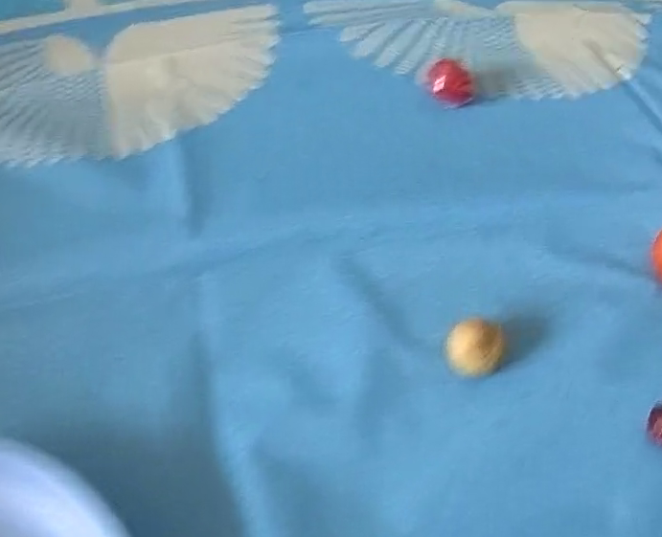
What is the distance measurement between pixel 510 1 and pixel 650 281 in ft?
0.960

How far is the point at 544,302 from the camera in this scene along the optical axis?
0.348m

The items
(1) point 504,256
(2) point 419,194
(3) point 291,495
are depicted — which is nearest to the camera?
(3) point 291,495

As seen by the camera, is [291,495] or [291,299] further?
[291,299]

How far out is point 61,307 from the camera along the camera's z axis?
34.9cm

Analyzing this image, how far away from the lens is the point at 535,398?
311mm

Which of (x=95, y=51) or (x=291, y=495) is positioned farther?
(x=95, y=51)

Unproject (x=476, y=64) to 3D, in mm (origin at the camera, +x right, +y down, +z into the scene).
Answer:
(103, -147, 487)

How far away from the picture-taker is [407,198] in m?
0.396

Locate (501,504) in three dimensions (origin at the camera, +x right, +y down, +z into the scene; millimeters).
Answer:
(71, 96, 277)

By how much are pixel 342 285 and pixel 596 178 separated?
0.177 metres

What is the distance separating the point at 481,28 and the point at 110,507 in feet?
1.401

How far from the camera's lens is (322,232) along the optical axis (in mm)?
380

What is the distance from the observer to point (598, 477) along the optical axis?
0.933 feet

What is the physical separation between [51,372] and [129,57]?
264 mm

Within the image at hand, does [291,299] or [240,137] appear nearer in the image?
[291,299]

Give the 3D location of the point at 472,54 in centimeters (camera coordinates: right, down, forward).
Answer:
(10.2, -15.8, 49.6)

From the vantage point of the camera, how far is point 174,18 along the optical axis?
0.509 meters

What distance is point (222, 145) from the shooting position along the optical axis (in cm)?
42.9

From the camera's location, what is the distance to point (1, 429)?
0.989 ft

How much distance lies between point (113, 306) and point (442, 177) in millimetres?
197

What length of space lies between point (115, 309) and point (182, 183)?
0.310 ft

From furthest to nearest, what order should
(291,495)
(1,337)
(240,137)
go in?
(240,137) > (1,337) > (291,495)
